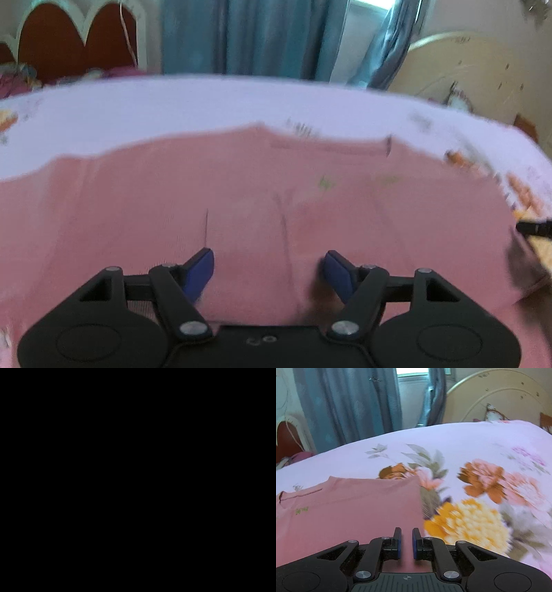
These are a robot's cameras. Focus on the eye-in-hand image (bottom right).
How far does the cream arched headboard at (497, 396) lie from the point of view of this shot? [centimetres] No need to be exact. 109 centimetres
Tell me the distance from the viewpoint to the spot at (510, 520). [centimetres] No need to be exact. 18 centimetres
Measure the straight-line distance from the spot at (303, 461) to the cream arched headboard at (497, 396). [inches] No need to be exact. 61 inches
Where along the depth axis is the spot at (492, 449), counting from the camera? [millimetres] 329 millimetres
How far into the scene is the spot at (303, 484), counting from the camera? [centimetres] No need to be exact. 30 centimetres
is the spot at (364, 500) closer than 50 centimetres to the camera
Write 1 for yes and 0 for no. 1
